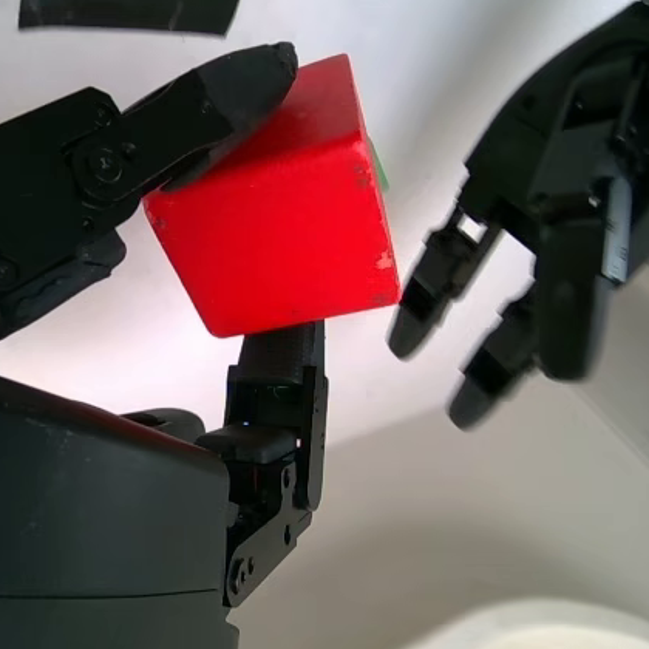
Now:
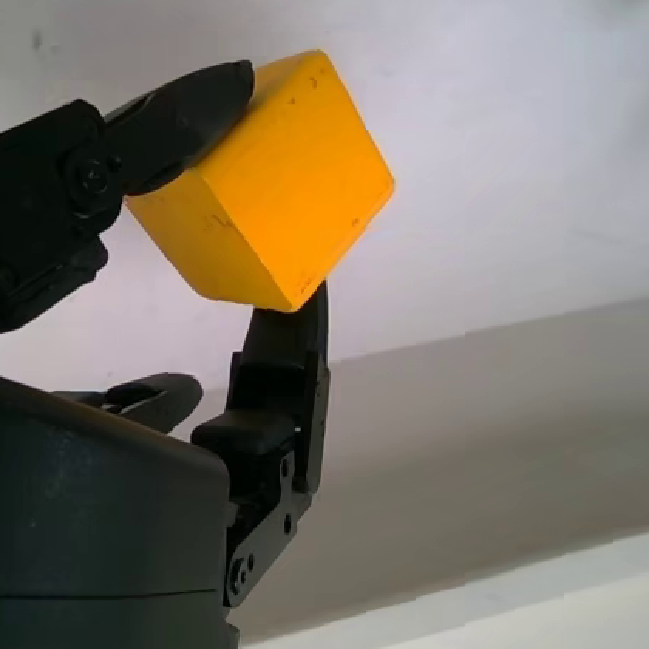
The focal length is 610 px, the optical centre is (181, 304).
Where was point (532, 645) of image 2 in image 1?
out of view
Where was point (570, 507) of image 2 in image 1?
[367, 634]
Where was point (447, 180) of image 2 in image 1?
[194, 349]
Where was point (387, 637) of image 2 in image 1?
out of view
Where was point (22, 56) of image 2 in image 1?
out of view
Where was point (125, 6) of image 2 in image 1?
out of view
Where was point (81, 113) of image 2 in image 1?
on the gripper
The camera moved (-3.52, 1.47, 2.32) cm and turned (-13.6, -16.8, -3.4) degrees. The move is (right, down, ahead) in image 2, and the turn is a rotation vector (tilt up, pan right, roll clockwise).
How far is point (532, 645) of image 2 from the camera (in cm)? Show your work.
Match in image 1: out of view, so can't triangulate
Estimated depth ≈ 73.9 cm
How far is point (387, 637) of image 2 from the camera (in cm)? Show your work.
Match in image 1: out of view, so can't triangulate
Estimated depth ≈ 58.6 cm
